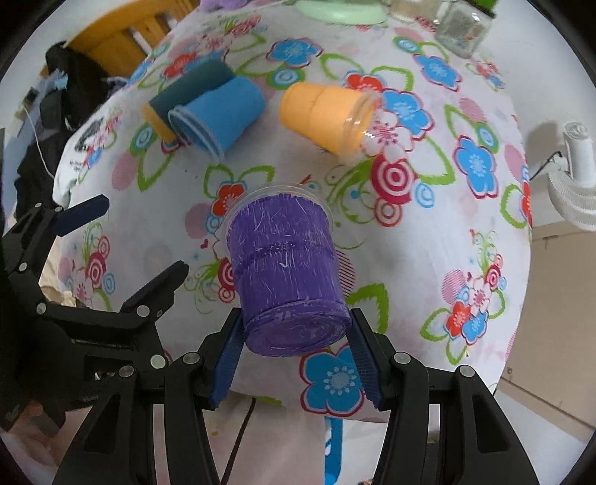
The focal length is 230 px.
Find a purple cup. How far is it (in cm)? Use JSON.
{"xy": [288, 269], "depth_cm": 9.9}
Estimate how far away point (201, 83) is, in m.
0.179
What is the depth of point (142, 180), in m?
0.230
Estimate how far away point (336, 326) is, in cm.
10.0
